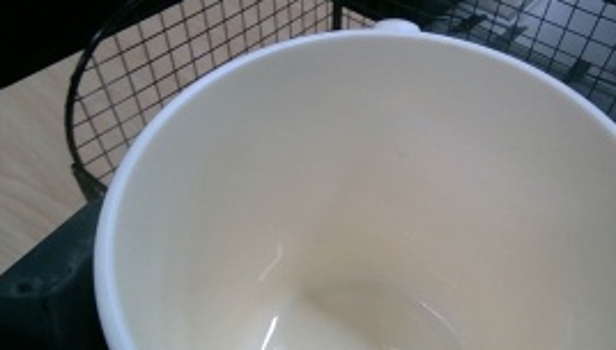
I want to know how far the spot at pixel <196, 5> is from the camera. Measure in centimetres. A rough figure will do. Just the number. 55
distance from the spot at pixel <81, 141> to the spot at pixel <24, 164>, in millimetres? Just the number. 43
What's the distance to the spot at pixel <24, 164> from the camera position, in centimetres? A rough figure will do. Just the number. 38
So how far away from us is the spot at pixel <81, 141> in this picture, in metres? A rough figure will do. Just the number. 0.40
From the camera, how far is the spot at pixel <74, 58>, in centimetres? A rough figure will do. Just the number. 47
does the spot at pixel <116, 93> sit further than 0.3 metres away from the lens Yes
